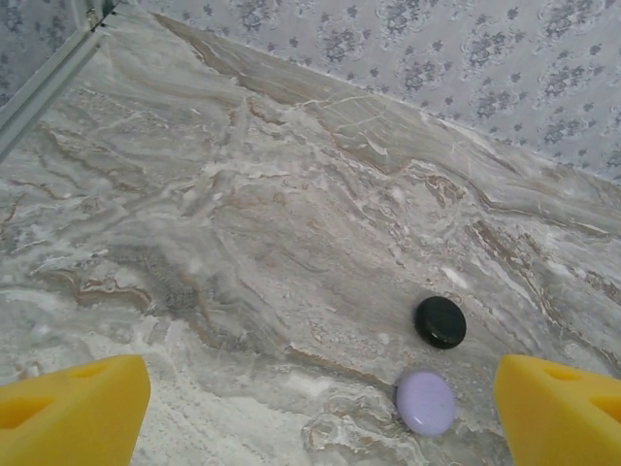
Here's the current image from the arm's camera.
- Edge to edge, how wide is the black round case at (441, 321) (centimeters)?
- 4.9 cm.
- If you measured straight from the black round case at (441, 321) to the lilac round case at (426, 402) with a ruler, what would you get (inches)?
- 2.9 in.
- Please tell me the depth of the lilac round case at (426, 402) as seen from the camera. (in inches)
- 12.0 in.
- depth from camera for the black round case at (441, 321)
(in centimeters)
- 34.6 cm.
